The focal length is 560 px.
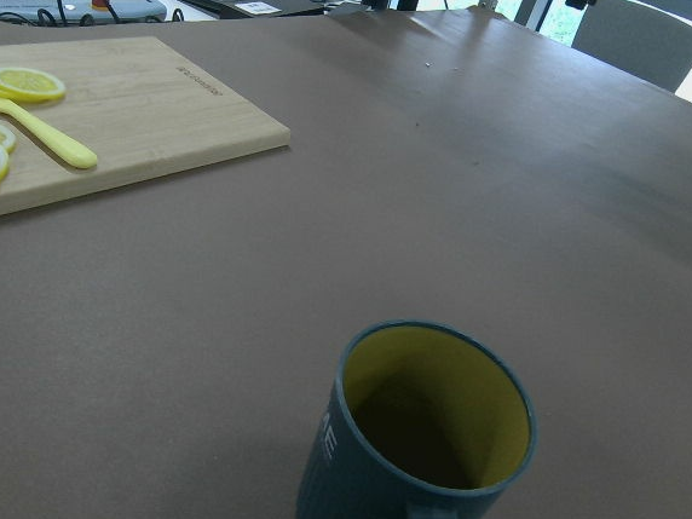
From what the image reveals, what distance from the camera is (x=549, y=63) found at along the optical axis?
1.105 metres

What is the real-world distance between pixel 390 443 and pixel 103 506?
13.7 cm

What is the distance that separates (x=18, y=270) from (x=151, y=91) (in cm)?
25.9

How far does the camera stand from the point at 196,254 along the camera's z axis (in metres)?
0.398

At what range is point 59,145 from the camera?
1.365ft

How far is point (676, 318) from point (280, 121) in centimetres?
42.5

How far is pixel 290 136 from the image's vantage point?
57.9 centimetres

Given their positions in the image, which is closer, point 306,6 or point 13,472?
point 13,472

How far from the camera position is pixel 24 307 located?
324mm

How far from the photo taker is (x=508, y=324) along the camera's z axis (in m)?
0.423

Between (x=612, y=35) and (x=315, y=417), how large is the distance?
86.50 inches

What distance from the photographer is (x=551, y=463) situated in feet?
1.081

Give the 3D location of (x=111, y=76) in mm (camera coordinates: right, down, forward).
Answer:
(-225, -176, 543)

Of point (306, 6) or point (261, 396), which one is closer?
point (261, 396)

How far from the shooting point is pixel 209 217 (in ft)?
1.431

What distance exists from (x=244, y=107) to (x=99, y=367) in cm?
33.7

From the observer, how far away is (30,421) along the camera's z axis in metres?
0.271

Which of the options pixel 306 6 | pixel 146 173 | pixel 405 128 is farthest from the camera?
pixel 306 6

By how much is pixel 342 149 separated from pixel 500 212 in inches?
6.80

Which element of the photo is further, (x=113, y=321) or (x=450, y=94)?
(x=450, y=94)

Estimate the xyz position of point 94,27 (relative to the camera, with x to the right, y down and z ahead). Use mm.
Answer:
(-296, -274, 666)

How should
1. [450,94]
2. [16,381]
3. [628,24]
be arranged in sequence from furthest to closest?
[628,24] → [450,94] → [16,381]

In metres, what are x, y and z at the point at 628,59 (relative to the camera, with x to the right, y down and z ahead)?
(1.034, -0.731, 2.056)
